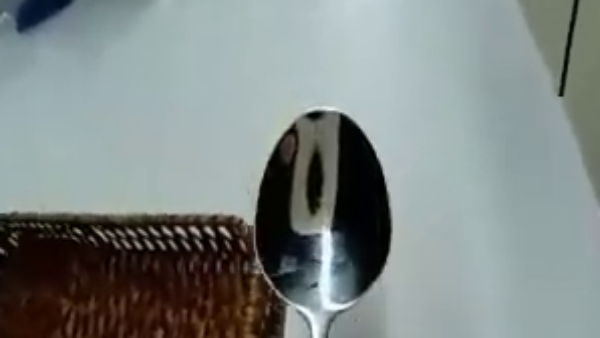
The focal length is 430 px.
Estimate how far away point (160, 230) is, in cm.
24.2
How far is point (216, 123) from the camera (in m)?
0.34
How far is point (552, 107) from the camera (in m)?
0.30
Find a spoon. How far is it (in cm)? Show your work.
Pixel: (325, 200)
Opposite edges: (258, 253), (387, 253)
Size in the image = 387 - 258 = 129 px
Physical size ≈ 4.1 cm
Distance from the camera = focal length × physical size / size in the image = 430 × 4.1 / 129 = 13.7 cm
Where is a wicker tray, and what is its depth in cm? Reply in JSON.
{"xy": [91, 328], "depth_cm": 24.5}
